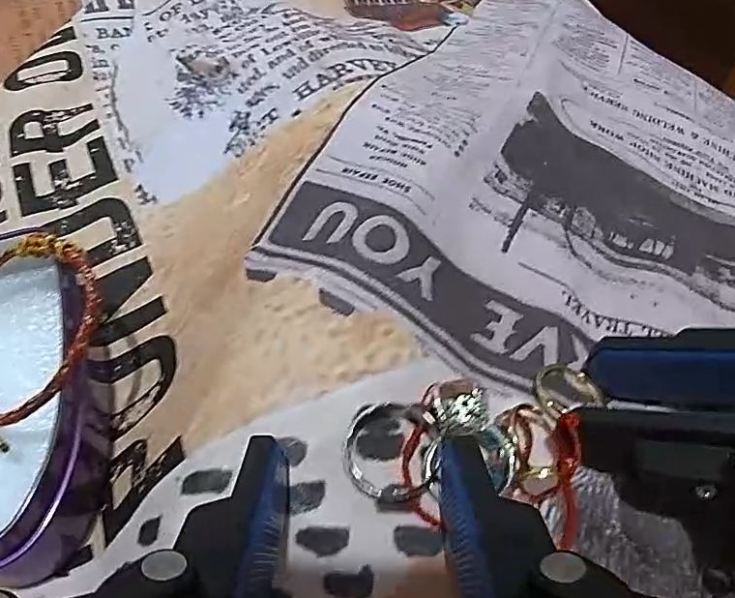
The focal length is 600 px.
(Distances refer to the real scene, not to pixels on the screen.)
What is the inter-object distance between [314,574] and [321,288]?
0.072 meters

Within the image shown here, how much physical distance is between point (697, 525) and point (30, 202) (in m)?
0.238

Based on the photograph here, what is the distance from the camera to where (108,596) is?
0.068m

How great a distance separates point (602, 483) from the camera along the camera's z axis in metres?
0.126

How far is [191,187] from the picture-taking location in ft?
0.692

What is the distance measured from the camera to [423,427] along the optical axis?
0.137 metres

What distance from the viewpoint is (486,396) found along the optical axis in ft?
0.474

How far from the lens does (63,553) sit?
13.6 centimetres

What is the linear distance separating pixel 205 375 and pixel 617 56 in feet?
0.923

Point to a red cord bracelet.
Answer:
[570,443]

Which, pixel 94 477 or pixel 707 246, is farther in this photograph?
pixel 707 246

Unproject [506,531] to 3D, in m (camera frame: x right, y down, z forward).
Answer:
(0.022, 0.037, 0.088)

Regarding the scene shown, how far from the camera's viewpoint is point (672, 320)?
162 mm

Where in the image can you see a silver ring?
[372, 455]

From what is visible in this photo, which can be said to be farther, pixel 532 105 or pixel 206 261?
pixel 532 105

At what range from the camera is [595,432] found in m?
0.125

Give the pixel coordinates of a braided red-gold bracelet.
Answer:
(25,340)

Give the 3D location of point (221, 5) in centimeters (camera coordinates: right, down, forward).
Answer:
(-7.8, -15.8, 28.5)

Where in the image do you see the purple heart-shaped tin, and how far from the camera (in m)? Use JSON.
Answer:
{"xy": [16, 536], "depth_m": 0.117}

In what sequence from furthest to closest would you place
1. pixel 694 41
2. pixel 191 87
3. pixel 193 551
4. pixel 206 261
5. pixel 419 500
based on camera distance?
pixel 694 41 > pixel 191 87 > pixel 206 261 > pixel 419 500 > pixel 193 551
